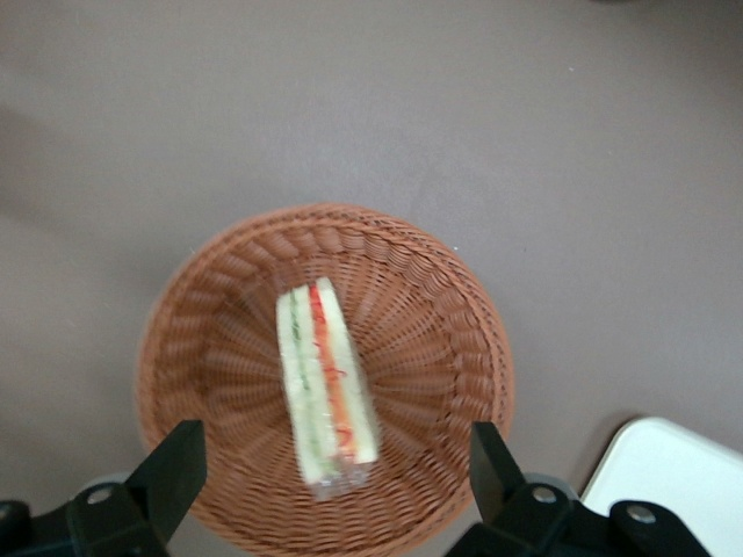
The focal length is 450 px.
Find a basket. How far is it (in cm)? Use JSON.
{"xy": [422, 318], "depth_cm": 38.6}
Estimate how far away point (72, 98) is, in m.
0.37
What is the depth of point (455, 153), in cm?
38.7
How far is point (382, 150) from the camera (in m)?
0.38
